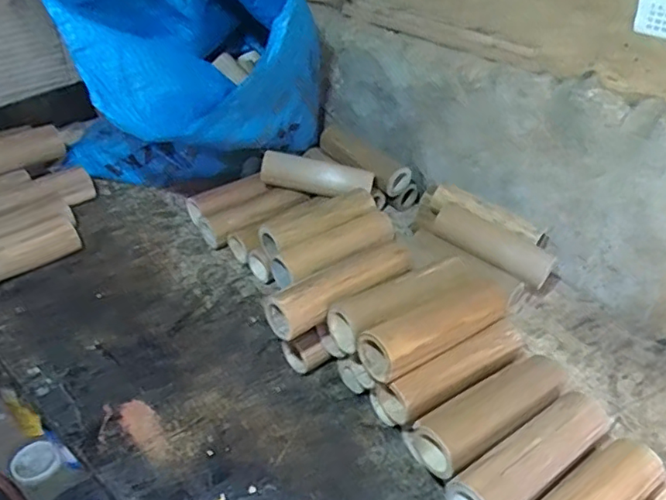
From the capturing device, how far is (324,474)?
0.60 m

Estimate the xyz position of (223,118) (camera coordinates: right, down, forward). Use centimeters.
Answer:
(-14.5, -17.4, 76.2)

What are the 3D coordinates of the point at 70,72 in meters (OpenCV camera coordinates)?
(-0.519, -0.352, 1.152)

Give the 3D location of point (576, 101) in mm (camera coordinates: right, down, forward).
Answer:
(350, -214, 805)

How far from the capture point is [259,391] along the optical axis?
0.69 m

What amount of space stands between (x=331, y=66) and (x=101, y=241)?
1.697ft

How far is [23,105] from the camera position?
1062mm

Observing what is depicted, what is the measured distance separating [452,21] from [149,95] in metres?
0.50

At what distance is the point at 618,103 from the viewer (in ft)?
2.59

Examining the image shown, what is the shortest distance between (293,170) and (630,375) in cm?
58.1

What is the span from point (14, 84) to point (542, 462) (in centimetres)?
106.4

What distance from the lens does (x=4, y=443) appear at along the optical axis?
1.36 meters

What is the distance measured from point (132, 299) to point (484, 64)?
2.106 ft

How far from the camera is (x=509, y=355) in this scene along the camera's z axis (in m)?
0.65

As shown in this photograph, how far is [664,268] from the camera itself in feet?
2.57

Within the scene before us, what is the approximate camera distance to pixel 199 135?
77.1 centimetres

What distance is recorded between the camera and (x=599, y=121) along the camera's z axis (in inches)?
30.96

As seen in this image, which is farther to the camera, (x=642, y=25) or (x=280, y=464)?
(x=642, y=25)

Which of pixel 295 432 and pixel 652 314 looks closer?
pixel 295 432

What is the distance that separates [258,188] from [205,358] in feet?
1.05

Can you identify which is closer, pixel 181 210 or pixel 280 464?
pixel 280 464

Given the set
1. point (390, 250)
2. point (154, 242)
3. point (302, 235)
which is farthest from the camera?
point (154, 242)

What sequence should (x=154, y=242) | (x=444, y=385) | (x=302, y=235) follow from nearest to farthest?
(x=444, y=385)
(x=302, y=235)
(x=154, y=242)
